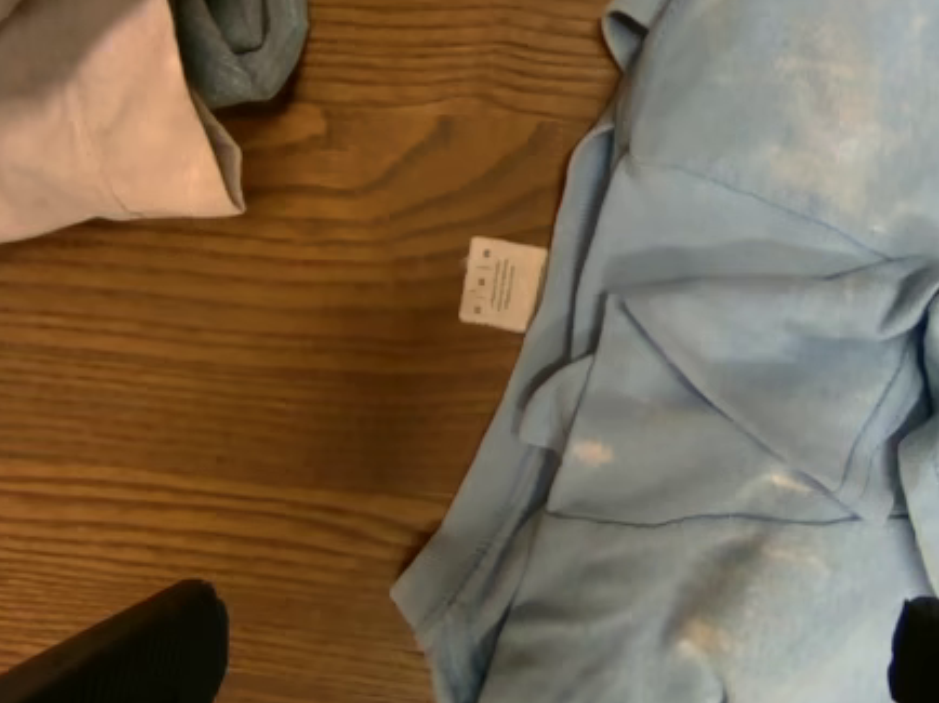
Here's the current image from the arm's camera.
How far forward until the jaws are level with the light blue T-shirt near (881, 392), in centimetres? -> Approx. 10.3 cm.
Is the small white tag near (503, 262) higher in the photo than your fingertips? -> Yes.
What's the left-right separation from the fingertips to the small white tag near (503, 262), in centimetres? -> 1.9 cm to the left or so.
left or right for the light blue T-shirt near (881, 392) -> Right, judging by the image.
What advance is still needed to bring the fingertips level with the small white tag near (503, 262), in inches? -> The small white tag near (503, 262): 5.5 in.
